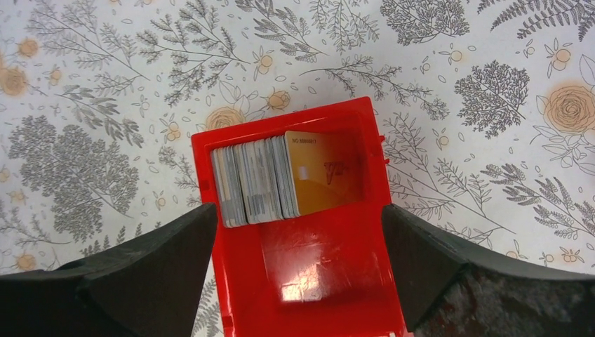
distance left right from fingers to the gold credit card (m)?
Right 0.018 metres
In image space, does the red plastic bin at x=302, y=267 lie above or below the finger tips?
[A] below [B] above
A
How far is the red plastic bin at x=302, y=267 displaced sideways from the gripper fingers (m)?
Right 0.003 metres
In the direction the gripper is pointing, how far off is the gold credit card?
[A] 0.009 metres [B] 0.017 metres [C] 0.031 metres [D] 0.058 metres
D
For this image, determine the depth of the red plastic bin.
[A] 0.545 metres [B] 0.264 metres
B
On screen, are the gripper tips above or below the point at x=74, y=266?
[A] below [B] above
B
